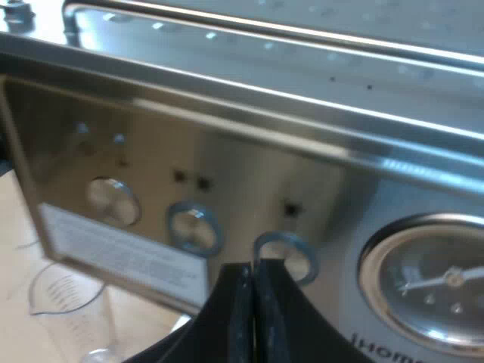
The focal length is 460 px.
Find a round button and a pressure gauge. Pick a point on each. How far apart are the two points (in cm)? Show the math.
Round button: pixel (111, 198), depth ≈ 15.5 cm
Pressure gauge: pixel (422, 265), depth ≈ 11.7 cm
Gap across the image ≈ 9.1 cm
Depth gap = 15.5 - 11.7 = 3.8 cm
Distance = √(gap across the image² + depth gap²) = √(9.1² + 3.8²) = 9.9 cm
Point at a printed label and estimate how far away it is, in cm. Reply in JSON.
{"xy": [175, 272], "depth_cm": 16.3}
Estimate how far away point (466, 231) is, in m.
0.106
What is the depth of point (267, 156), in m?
0.119
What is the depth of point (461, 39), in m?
0.142
